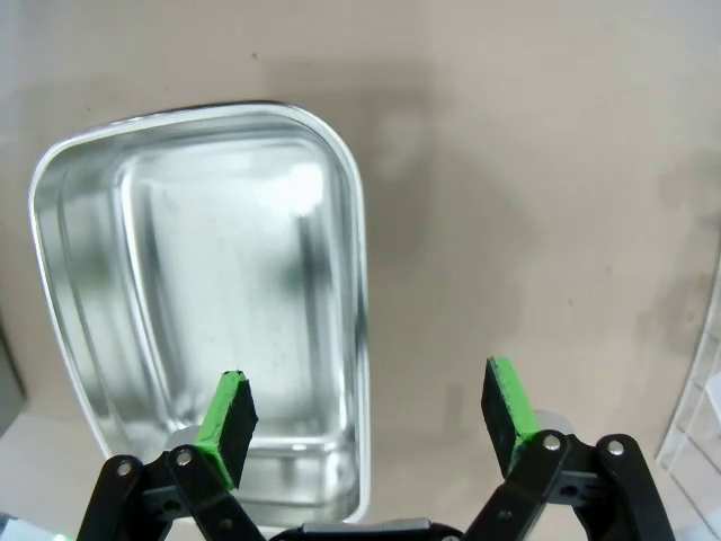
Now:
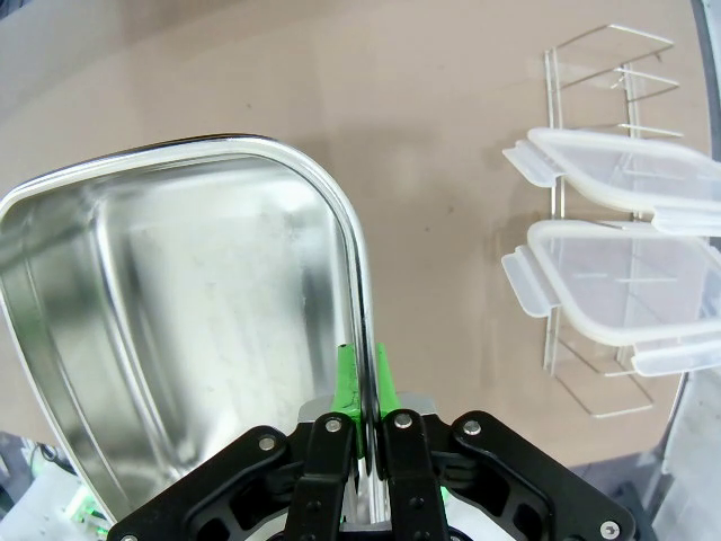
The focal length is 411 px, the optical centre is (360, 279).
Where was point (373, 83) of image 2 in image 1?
[507, 33]
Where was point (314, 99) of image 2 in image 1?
[395, 49]
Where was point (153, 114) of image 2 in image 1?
[78, 76]
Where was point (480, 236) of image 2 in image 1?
[636, 308]
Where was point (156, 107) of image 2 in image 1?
[82, 64]
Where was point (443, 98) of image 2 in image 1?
[616, 80]
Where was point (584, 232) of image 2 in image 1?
out of view
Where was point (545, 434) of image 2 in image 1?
hidden
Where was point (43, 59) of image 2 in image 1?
out of view
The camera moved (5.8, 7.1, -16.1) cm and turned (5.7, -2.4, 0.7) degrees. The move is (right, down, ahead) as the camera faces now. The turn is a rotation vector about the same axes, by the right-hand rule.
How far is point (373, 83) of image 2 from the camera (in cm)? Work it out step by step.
In image 1: (507, 33)
Lens distortion: too large to triangulate
Estimated depth ≈ 31.6 cm
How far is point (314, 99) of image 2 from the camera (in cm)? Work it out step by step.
In image 1: (395, 49)
Lens distortion: too large to triangulate
Estimated depth ≈ 32.0 cm
